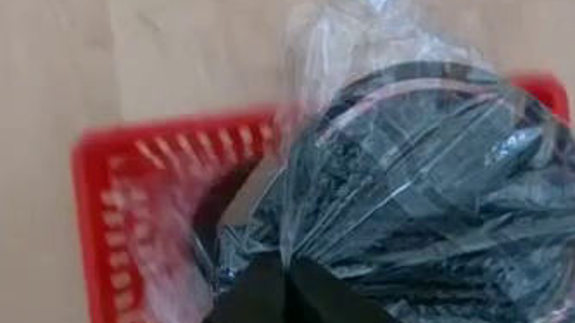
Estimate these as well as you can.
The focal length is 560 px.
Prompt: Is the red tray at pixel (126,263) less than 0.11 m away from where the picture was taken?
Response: no

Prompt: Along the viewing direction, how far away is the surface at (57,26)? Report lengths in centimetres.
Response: roughly 23.0 cm

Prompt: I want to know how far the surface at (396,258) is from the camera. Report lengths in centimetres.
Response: roughly 12.0 cm

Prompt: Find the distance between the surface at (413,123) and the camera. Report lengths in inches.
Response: roughly 5.0 in

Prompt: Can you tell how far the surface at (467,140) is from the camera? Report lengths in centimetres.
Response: roughly 12.7 cm

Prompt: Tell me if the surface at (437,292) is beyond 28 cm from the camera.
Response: no

